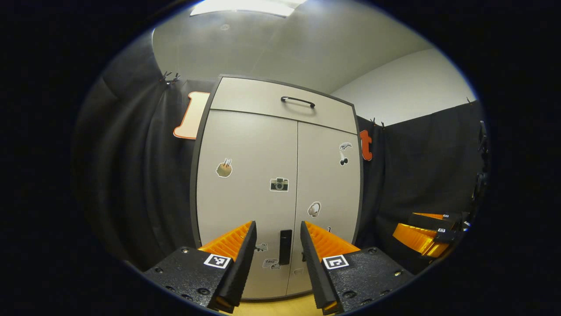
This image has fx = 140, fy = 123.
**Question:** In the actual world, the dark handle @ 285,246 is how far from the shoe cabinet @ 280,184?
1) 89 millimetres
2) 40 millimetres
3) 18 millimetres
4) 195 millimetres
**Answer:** 4) 195 millimetres

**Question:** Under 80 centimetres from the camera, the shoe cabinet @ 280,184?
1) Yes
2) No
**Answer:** 1) Yes

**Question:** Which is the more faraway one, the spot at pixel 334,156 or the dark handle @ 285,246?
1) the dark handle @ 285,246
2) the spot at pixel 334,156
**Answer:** 2) the spot at pixel 334,156

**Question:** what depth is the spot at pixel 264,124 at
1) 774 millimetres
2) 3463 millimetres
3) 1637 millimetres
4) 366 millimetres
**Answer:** 4) 366 millimetres

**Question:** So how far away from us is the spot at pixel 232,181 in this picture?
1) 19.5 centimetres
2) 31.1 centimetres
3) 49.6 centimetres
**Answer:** 2) 31.1 centimetres

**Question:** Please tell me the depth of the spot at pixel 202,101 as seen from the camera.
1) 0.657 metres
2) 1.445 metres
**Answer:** 1) 0.657 metres

